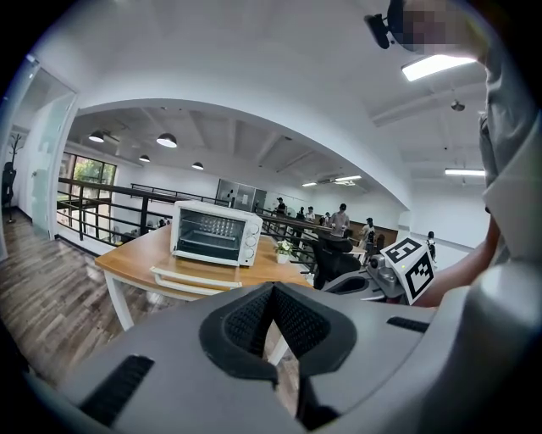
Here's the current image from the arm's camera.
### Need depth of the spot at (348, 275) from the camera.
Its depth is about 212 millimeters.

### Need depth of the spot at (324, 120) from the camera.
Its depth is about 1680 millimeters.

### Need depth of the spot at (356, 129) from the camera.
Its depth is about 1920 millimeters.

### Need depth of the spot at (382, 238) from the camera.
Its depth is about 3372 millimeters.

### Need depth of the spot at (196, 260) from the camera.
Its depth is about 577 millimeters.

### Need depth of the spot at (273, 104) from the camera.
Its depth is about 1395 millimeters.

